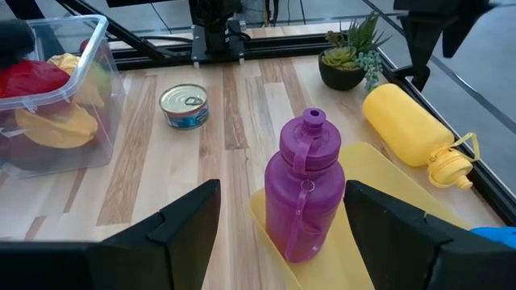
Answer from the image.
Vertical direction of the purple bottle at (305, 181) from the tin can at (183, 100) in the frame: down
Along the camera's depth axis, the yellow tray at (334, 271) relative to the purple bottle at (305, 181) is farther.
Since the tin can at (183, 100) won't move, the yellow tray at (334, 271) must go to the left in the image to meet it.
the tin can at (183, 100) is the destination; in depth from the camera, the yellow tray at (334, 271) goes farther
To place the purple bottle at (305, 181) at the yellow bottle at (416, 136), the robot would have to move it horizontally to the right in the image.
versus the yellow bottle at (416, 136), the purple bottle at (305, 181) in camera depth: closer
